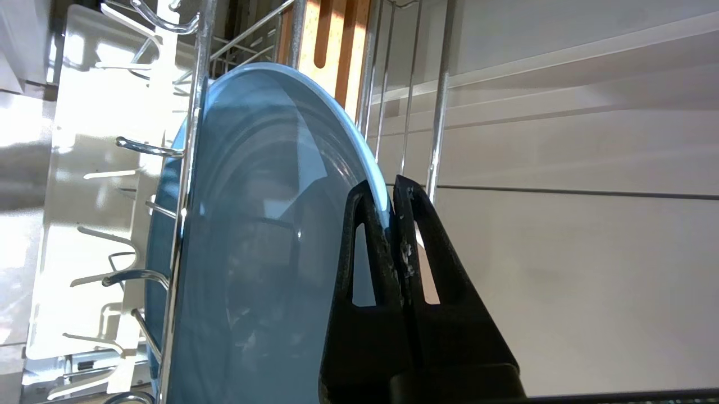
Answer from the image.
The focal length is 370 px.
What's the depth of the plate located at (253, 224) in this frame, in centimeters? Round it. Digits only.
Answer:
22
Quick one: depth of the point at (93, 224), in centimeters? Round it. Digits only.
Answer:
50
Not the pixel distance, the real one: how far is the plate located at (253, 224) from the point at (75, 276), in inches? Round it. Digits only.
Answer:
16
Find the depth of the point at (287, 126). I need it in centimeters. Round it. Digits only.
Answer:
19
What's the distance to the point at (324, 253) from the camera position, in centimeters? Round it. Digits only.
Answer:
18
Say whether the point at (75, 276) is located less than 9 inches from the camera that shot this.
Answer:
no
